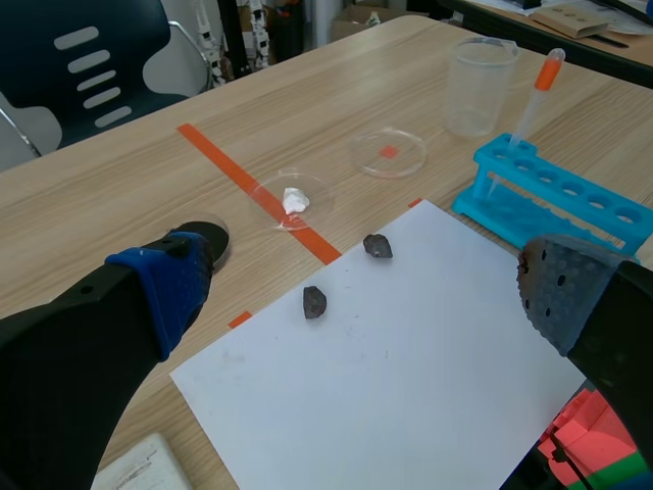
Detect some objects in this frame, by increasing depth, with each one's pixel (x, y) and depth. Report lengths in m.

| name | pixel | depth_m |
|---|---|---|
| orange-capped plastic tube | [554, 60] | 0.296 |
| white paper sheet | [424, 368] | 0.307 |
| dark gray rock | [314, 302] | 0.330 |
| dark gray rock | [375, 245] | 0.369 |
| blue test tube rack | [516, 218] | 0.391 |
| crumpled white paper | [294, 200] | 0.419 |
| clear plastic beaker | [482, 68] | 0.440 |
| clear petri dish | [319, 193] | 0.446 |
| clear petri dish | [389, 152] | 0.492 |
| cardboard box | [572, 21] | 0.694 |
| dark blue chair | [83, 61] | 0.990 |

